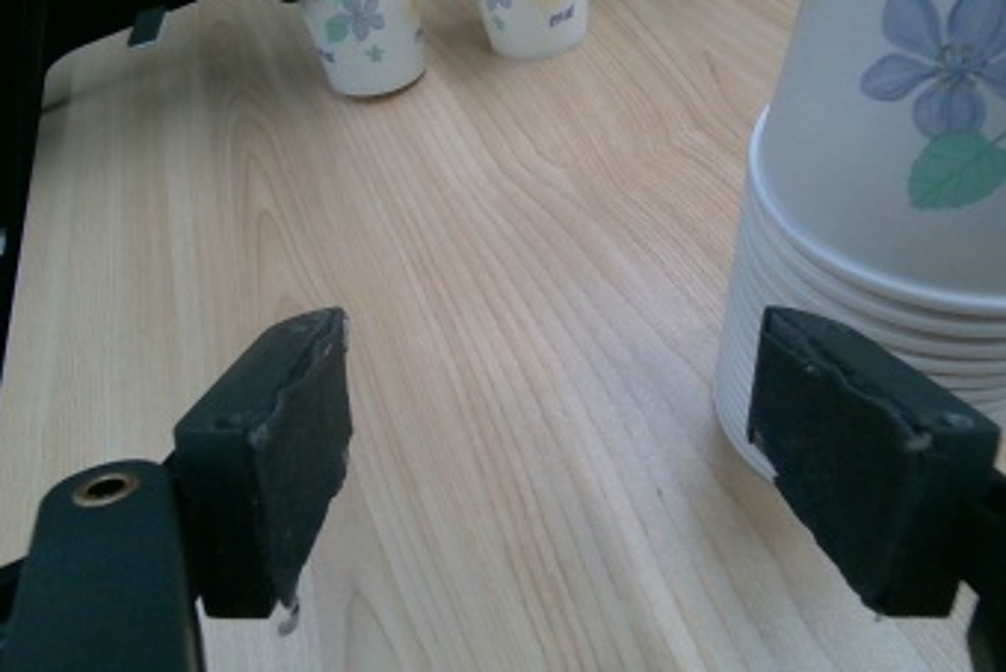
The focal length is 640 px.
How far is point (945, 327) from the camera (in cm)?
11.0
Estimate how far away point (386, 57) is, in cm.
32.0
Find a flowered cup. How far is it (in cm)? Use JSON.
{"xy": [362, 13], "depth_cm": 29.9}
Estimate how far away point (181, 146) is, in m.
0.351
